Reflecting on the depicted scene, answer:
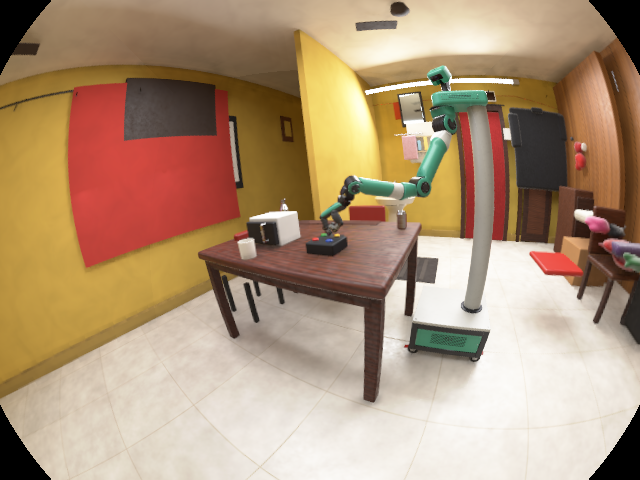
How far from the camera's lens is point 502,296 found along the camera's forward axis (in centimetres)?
153.9

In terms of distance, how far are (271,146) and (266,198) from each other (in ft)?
2.971

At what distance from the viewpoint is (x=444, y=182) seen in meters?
3.340

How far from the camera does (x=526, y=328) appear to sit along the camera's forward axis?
105.6 cm

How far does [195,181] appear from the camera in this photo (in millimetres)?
2279

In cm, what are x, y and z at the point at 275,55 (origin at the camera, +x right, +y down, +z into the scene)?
(-59.5, -246.6, 212.0)

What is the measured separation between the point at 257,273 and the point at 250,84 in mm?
3317

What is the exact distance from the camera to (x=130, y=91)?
51.81 inches

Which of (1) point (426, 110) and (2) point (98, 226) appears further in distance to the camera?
(1) point (426, 110)

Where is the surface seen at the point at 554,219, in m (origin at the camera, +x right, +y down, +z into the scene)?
(4.211, -0.368, 2.233)

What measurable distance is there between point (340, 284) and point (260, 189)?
2.842 m

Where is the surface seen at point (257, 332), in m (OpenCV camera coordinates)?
(-0.528, 0.782, 1.669)

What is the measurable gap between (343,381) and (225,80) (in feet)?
12.408

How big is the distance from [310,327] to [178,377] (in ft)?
3.746

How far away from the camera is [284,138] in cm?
355.6

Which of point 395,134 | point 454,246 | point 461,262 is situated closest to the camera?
point 461,262

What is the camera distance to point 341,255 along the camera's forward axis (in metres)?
1.021

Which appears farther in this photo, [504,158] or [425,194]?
[504,158]

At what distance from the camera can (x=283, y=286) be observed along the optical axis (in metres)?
0.992

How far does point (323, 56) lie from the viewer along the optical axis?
203.5cm

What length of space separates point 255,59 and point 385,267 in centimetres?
307.0

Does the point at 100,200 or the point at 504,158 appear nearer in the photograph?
the point at 100,200

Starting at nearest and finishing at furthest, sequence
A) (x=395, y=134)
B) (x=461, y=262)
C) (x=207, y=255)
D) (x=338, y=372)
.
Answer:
1. (x=338, y=372)
2. (x=207, y=255)
3. (x=461, y=262)
4. (x=395, y=134)
